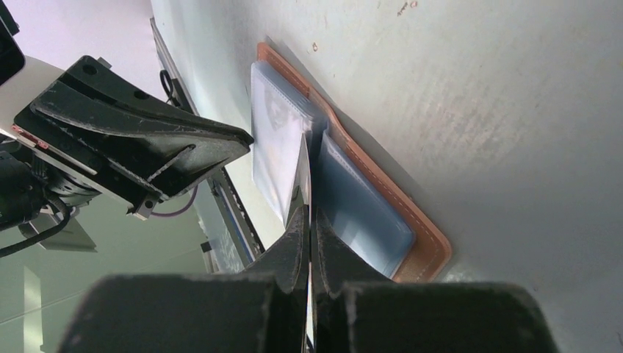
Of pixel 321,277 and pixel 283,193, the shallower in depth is pixel 321,277.
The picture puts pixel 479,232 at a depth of 9.5 centimetres.
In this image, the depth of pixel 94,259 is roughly 156.3 centimetres.
